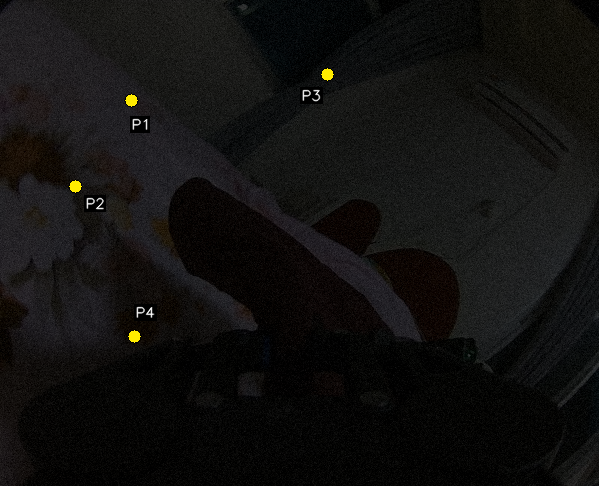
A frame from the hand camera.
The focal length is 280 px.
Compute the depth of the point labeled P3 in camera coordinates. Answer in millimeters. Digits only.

1541

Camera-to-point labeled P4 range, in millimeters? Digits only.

259

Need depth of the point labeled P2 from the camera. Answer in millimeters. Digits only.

277

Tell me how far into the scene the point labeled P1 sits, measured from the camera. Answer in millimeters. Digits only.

556

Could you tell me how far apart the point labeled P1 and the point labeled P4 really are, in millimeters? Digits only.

629

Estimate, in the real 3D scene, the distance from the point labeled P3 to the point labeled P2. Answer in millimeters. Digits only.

1747

